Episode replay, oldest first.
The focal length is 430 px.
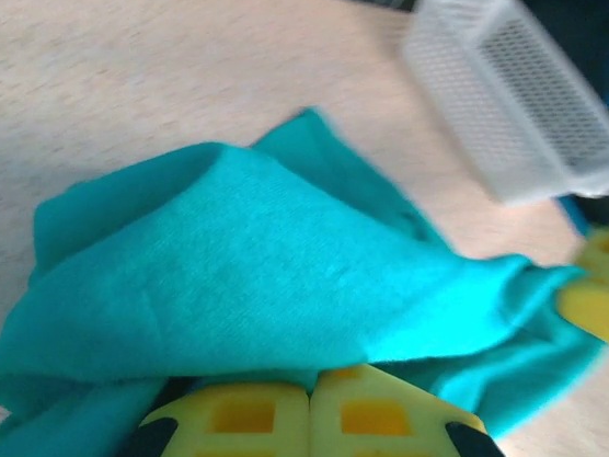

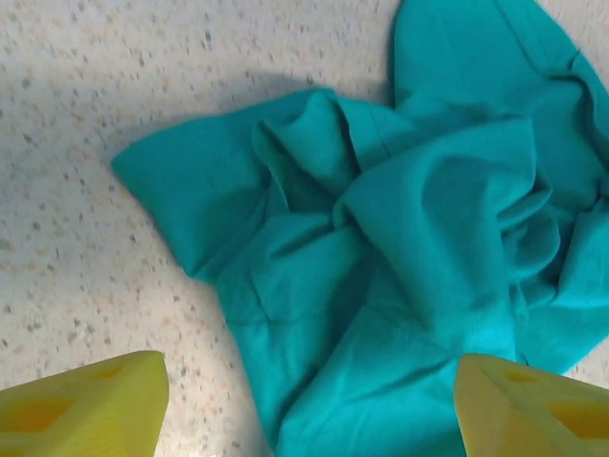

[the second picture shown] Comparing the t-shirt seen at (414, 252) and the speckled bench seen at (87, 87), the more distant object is the speckled bench.
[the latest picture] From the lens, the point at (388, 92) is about 28.3cm away.
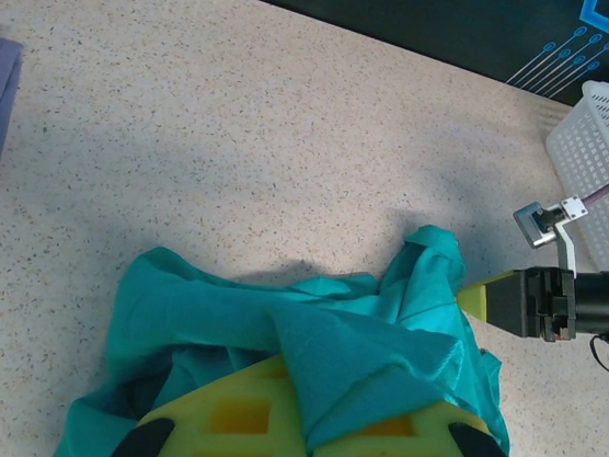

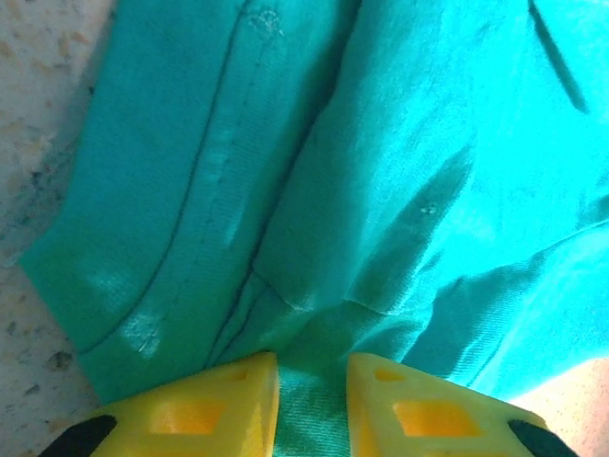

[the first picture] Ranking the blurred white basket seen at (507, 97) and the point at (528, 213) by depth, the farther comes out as the point at (528, 213).
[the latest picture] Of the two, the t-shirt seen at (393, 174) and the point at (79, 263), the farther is the t-shirt seen at (393, 174).
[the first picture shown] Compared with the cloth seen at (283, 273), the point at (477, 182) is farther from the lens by 47.9cm.
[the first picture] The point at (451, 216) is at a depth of 49.8cm.
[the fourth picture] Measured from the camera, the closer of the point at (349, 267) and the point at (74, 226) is the point at (74, 226).
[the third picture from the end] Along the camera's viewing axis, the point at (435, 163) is 19.5cm out.
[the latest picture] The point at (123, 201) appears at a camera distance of 6.3cm.
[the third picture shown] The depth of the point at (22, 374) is 29.2cm.
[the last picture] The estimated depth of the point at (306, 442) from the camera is 9.5cm.
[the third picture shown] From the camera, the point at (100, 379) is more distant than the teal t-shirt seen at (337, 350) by 22.9cm.
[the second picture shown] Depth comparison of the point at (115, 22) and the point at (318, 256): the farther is the point at (115, 22).
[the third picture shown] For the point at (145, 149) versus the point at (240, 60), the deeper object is the point at (240, 60).
